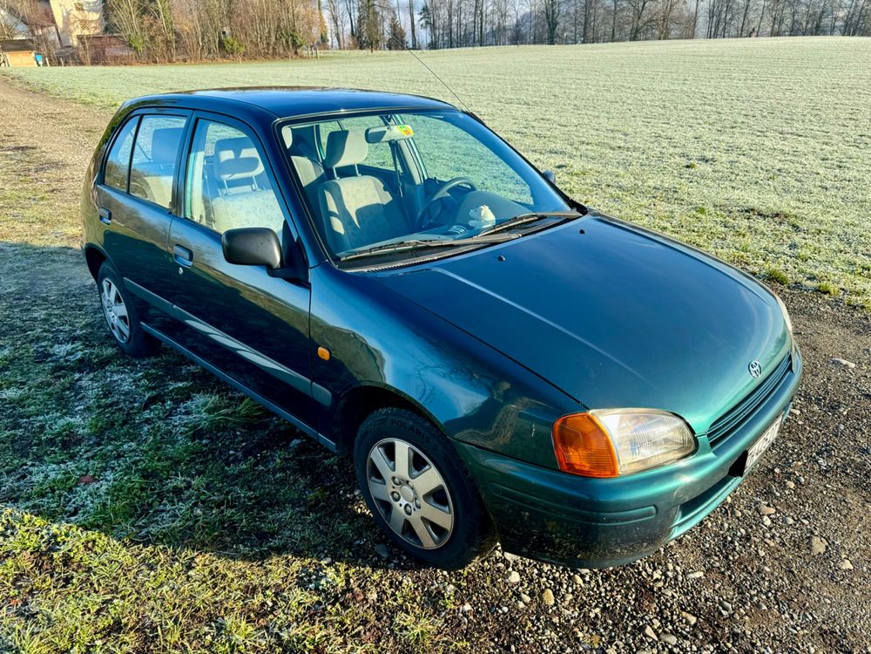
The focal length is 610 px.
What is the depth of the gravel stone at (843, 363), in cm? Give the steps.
Endpoints: (831, 358), (855, 367)
True span ~ 17.4 cm
Apparent span = sqrt((855 - 831)**2 + (367 - 358)**2) = 26 px
Distance = focal length * true span / apparent span = 610 * 17.4 / 26 = 408.2 cm
